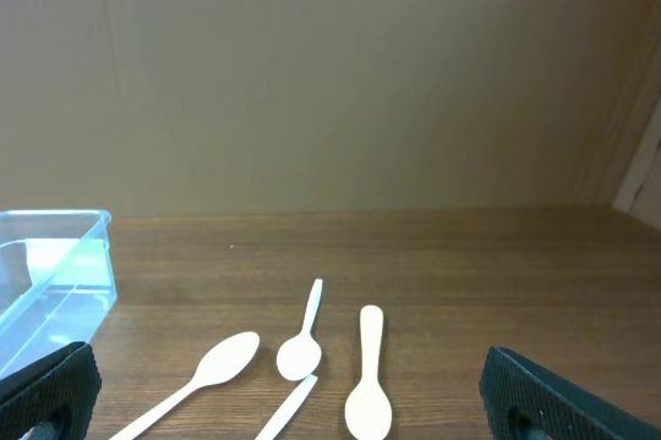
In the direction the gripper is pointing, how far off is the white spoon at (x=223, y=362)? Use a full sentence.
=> The forward offset of the white spoon at (x=223, y=362) from the gripper's fingertips along the gripper's axis is 18.8 centimetres.
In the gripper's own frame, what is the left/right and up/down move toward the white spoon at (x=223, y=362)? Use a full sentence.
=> To line the gripper up with the white spoon at (x=223, y=362) in its own frame, it should move 5.8 centimetres left and 18.5 centimetres down.
